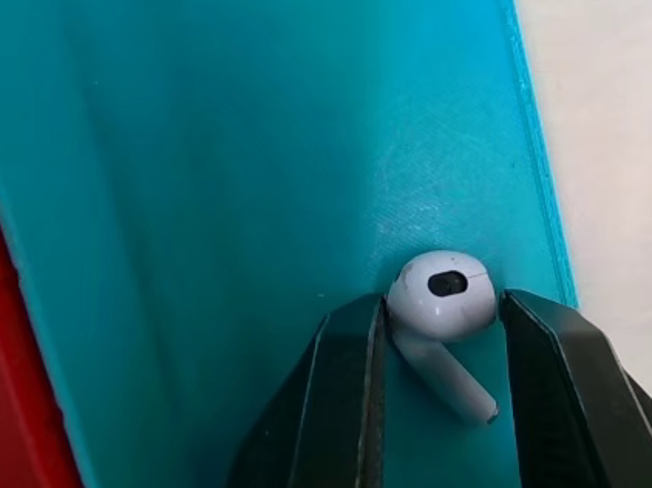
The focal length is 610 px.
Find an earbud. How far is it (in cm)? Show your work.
Position in the image: (442, 315)
Edges: (441, 250), (441, 400)
Span in the image = 400 - 250 = 150 px
True span ≈ 2.4 cm
Distance = focal length * true span / span in the image = 610 * 2.4 / 150 = 9.8 cm
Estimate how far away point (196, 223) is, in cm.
10.2
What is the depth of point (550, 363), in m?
0.073
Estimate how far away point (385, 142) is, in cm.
10.8
